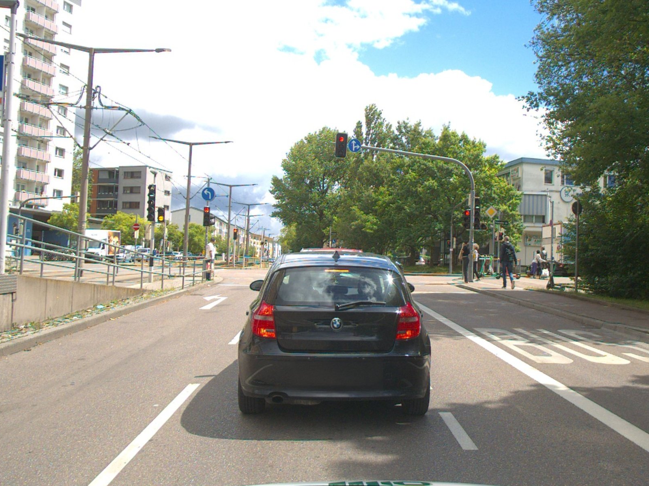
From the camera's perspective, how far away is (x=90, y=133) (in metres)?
28.8

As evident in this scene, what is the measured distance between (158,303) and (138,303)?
103 centimetres

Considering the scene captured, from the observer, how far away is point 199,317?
1375cm

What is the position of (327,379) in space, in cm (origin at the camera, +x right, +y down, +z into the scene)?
(2, 103, 518)

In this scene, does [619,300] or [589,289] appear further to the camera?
[589,289]

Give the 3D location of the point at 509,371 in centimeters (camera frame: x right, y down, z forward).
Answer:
(229, 152, 804)

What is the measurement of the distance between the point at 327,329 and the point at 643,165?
11513 mm

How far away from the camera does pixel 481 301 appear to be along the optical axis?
1889 cm

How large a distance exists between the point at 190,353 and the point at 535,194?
57.2 meters

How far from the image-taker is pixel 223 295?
67.3ft

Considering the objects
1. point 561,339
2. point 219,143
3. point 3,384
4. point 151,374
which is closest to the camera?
point 3,384

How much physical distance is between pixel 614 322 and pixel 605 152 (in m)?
3.58

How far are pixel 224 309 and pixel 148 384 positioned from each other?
844cm

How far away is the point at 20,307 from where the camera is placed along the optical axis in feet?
34.1

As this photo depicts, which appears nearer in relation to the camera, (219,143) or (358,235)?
(219,143)

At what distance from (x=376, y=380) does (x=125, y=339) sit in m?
6.31

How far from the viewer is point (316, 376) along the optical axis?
5136 mm

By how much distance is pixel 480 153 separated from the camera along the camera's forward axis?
55645 mm

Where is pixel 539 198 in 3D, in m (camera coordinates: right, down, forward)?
(20.49, -4.05, 61.66)

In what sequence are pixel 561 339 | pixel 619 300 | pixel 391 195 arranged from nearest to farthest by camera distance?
pixel 561 339 → pixel 619 300 → pixel 391 195

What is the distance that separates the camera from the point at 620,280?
20157 millimetres

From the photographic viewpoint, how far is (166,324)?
12440 millimetres

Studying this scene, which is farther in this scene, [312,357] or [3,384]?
[3,384]
